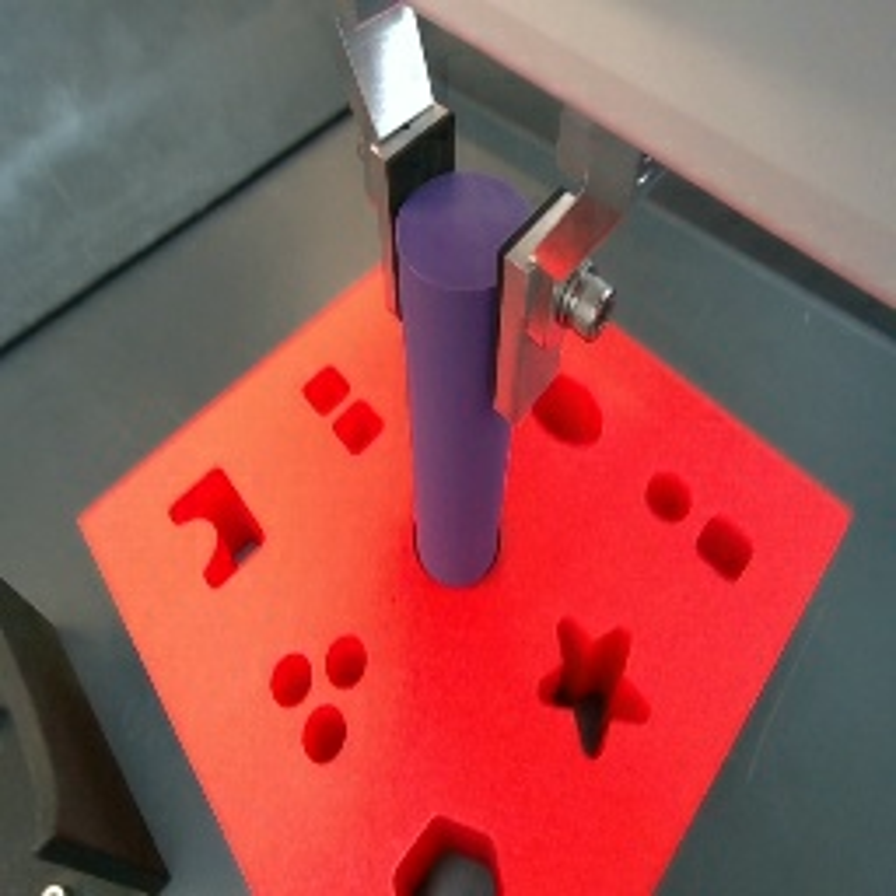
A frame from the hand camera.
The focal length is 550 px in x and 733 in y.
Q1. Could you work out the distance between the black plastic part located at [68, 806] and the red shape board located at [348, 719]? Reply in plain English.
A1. The vector from the black plastic part located at [68, 806] to the red shape board located at [348, 719] has a length of 9.1 centimetres.

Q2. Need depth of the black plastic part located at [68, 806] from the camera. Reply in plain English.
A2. In camera coordinates, the black plastic part located at [68, 806] has a depth of 17.5 centimetres.

